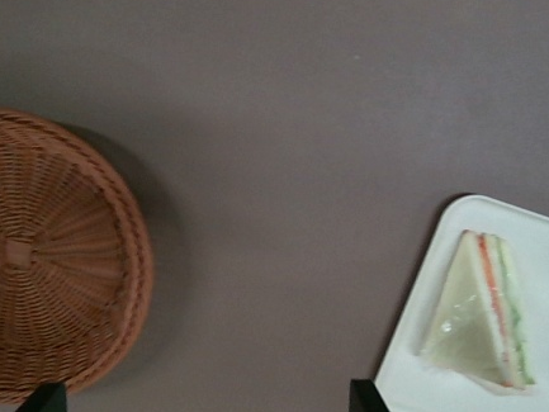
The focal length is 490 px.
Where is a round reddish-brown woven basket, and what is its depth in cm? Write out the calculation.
Position in the image: (10, 263)
Endpoints: (10, 110), (10, 401)
Apparent span = 401 - 110 = 291 px
Real span ≈ 28.6 cm
Distance from the camera = focal length × real span / apparent span = 490 × 28.6 / 291 = 48.2 cm
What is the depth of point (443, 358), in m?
0.523
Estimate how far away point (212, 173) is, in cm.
49.7
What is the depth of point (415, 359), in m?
0.526
